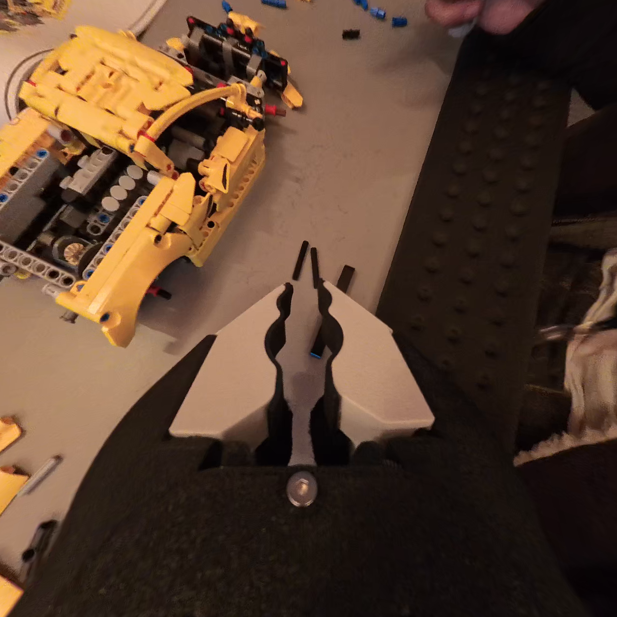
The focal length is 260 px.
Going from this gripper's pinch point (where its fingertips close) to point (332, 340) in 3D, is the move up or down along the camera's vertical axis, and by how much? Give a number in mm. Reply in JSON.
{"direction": "down", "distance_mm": 28}

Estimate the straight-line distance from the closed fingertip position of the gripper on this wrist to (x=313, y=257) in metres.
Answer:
0.046

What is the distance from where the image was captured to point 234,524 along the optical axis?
4.5 cm

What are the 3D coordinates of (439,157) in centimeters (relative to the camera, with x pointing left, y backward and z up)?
(-10.6, -21.0, 12.2)

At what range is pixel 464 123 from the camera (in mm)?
214

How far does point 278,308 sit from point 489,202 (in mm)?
186

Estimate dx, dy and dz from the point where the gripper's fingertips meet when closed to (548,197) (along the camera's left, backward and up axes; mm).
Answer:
(-179, -40, 69)

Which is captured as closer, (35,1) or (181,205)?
(181,205)

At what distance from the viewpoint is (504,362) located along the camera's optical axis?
16.3 cm

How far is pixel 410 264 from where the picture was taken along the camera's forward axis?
0.184 m

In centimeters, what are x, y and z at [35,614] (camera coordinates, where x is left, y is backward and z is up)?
(4.1, -3.9, -4.6)

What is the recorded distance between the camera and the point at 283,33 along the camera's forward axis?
242 mm

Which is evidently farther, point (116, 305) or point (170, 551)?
point (116, 305)

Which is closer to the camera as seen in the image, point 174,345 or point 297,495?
point 297,495

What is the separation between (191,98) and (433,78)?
0.780ft

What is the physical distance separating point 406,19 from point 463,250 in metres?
0.252

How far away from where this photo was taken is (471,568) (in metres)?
0.041

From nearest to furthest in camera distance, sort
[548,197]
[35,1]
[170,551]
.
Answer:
1. [170,551]
2. [548,197]
3. [35,1]

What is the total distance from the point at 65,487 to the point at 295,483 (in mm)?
183

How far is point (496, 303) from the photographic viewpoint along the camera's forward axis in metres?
0.173

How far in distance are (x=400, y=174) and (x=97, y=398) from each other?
0.905ft

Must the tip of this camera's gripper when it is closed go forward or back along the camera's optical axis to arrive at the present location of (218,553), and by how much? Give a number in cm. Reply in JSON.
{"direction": "back", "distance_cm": 11.1}

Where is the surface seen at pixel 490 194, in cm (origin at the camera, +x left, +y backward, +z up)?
(-13.7, -19.4, 8.6)

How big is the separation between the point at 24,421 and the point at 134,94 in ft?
0.642

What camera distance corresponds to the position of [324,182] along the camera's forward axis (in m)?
0.211

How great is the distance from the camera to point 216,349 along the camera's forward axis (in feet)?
0.288

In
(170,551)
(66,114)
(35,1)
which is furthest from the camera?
(35,1)
